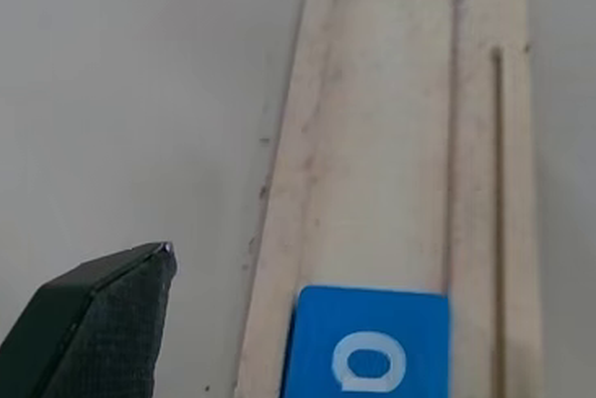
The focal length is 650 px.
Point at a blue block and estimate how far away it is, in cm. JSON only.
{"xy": [367, 371], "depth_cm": 12.0}
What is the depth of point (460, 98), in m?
0.160
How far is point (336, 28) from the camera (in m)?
0.173
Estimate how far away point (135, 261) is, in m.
0.089
